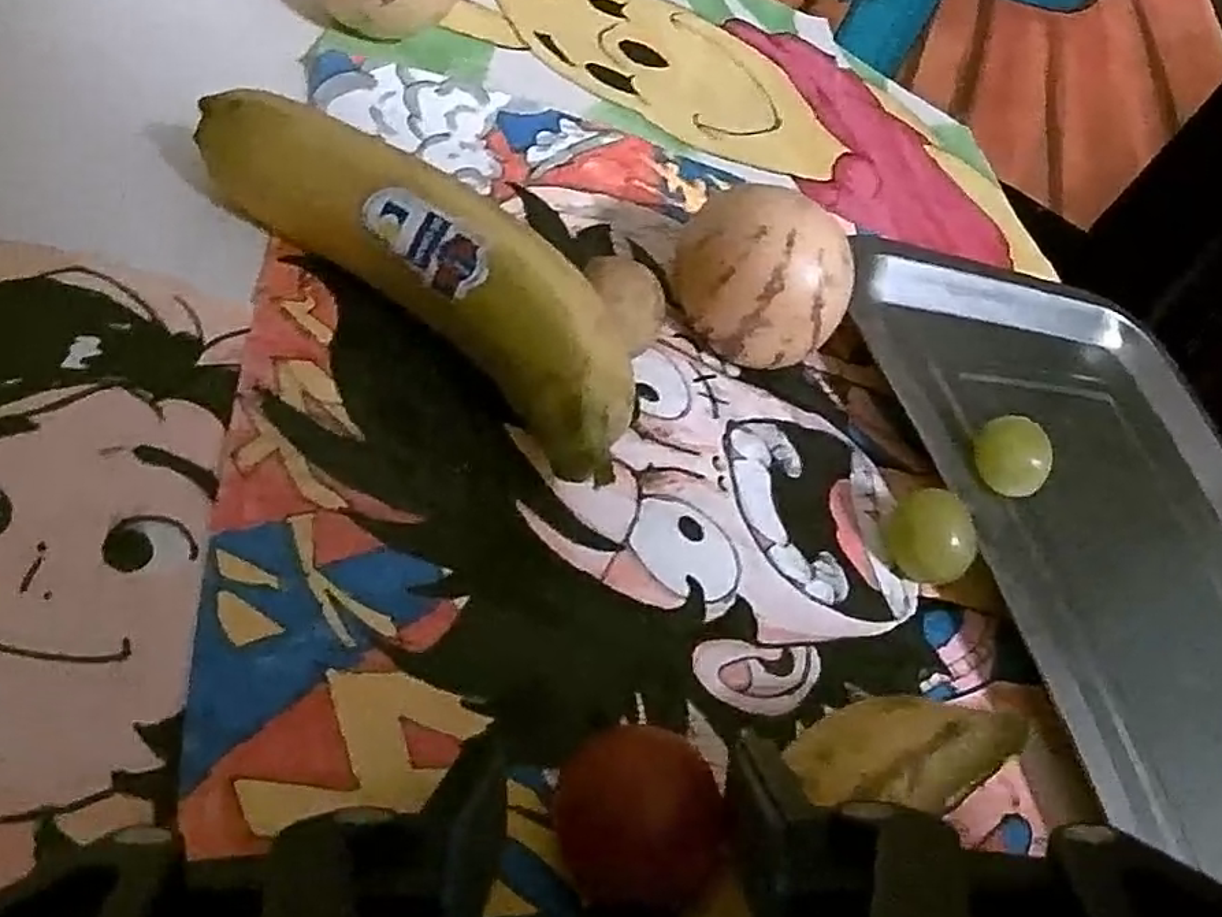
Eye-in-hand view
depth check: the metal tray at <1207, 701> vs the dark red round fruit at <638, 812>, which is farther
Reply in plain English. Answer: The metal tray is farther.
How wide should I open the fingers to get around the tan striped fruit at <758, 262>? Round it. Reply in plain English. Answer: Something like 0.05 metres.
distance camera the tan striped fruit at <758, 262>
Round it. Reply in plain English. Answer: Its depth is about 0.27 metres.
